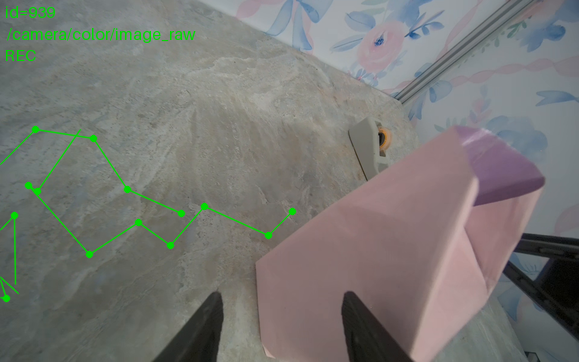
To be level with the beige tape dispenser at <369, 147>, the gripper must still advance 31.2 centimetres.
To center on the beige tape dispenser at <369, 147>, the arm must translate right.
